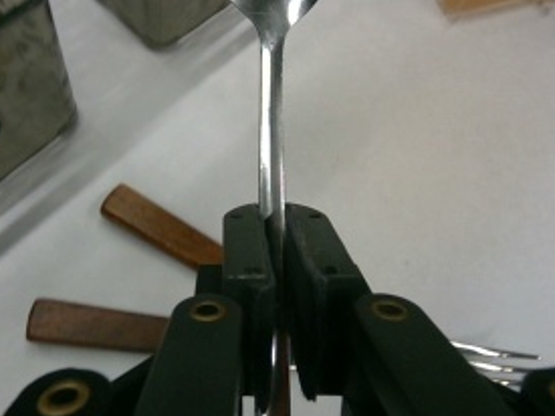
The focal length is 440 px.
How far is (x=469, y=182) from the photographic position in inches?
9.25

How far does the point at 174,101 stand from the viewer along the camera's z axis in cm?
20.8

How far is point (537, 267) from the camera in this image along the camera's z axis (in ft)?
0.747

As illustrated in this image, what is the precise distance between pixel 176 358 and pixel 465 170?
8.41 inches

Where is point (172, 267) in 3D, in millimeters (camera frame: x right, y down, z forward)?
(-44, 25, 181)

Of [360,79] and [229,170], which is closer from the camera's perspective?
[229,170]

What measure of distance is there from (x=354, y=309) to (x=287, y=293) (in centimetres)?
2.1

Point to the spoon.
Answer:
(271,89)

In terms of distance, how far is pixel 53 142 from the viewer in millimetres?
185

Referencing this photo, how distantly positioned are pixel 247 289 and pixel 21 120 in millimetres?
127

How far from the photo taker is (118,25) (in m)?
0.214

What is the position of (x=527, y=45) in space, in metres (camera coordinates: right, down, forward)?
(0.152, -0.099, 0.282)

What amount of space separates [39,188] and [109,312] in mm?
63

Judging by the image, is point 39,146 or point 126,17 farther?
point 126,17

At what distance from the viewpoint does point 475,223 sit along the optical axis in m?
0.227

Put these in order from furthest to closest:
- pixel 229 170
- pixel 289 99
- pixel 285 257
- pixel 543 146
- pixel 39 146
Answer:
pixel 543 146
pixel 289 99
pixel 229 170
pixel 39 146
pixel 285 257

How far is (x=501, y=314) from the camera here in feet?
0.701

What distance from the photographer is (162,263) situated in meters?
0.181
